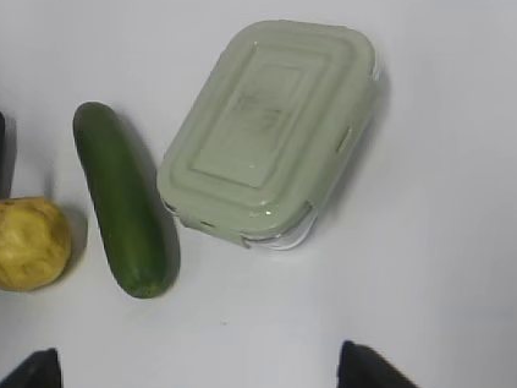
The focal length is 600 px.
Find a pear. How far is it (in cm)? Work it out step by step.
Location: (16, 239)
Endpoints: (6, 290), (15, 198)
Apparent size = √((15 − 6)² + (290 − 198)²) = 92 px
True size ≈ 6.3 cm
Depth = focal length × true size / apparent size = 600 × 6.3 / 92 = 41.1 cm
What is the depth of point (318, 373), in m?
0.34
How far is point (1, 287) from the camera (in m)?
0.42
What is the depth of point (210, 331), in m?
0.38
